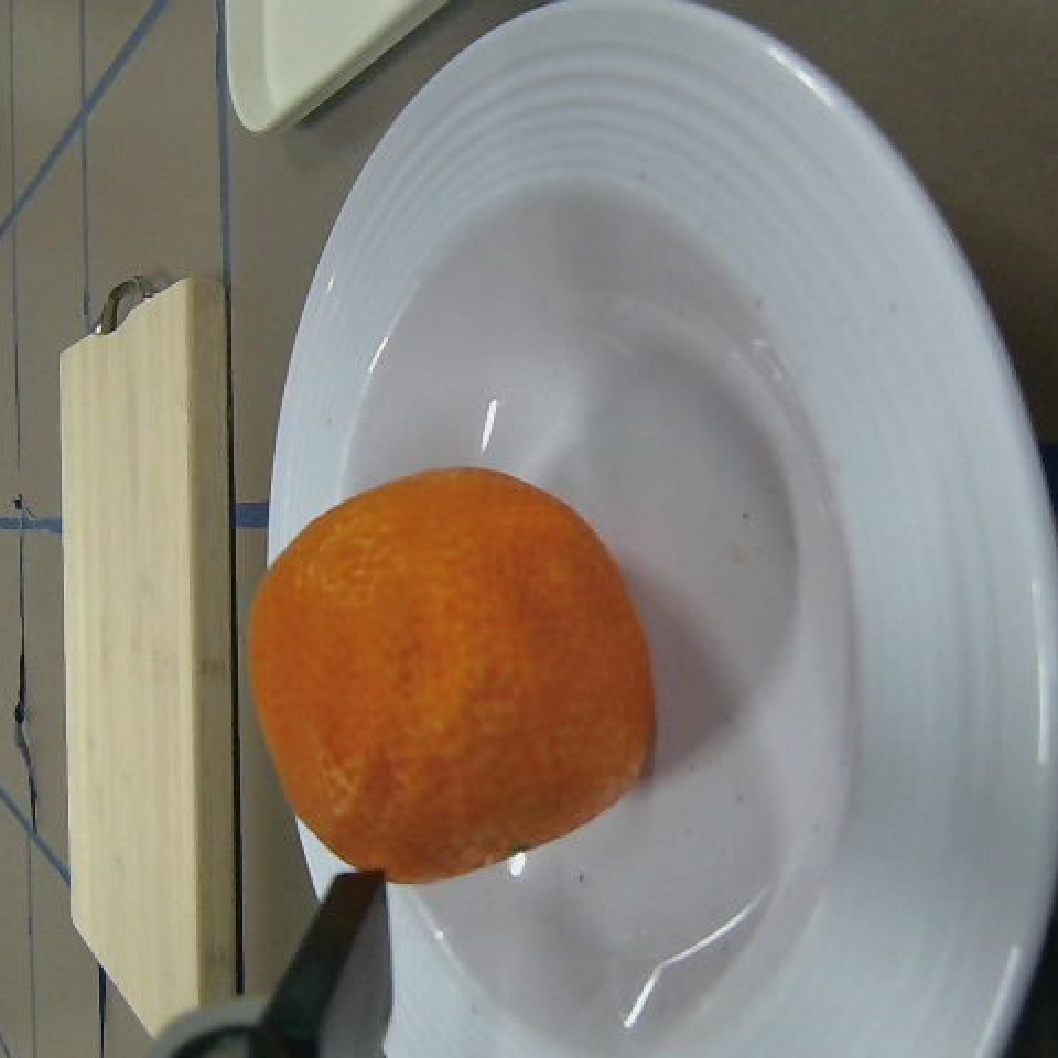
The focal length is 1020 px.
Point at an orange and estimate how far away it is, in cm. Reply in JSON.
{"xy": [455, 682], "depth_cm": 16.1}
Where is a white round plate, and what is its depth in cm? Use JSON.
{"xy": [635, 274], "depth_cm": 18.1}
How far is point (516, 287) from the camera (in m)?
0.207
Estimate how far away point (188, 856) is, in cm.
40.9
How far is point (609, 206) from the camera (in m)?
0.175
